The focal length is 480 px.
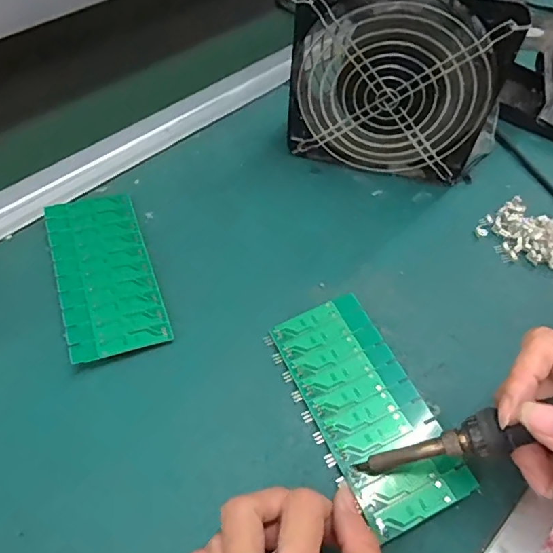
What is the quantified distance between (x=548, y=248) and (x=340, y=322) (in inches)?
7.04

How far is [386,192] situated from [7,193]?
0.312 m

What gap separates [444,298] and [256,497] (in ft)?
0.650

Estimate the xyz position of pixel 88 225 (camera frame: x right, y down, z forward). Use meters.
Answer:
(-0.141, -0.038, 0.360)

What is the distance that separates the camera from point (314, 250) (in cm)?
37.0

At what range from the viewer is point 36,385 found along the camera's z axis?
29.4 cm

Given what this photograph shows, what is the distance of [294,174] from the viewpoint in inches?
16.33

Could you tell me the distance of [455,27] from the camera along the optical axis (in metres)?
0.308

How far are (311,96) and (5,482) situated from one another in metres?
0.329

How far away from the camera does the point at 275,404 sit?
0.297m

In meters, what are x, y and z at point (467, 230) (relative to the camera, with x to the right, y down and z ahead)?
(0.153, -0.037, 0.386)

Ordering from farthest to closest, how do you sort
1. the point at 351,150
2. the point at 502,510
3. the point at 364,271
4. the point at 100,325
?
1. the point at 351,150
2. the point at 364,271
3. the point at 100,325
4. the point at 502,510

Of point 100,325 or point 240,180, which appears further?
point 240,180

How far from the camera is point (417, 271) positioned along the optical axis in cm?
36.0

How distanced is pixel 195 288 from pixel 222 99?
0.207 metres

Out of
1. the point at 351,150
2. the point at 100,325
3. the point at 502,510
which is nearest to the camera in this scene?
the point at 502,510

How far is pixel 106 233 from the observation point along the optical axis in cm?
35.9

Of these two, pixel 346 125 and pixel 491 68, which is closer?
pixel 491 68

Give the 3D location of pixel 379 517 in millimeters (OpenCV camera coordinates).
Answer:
(55, 128, 256)

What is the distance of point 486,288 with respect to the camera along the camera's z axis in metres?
0.355

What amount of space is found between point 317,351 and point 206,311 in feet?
0.268

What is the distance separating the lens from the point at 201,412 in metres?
0.294

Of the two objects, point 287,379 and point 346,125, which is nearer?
point 287,379
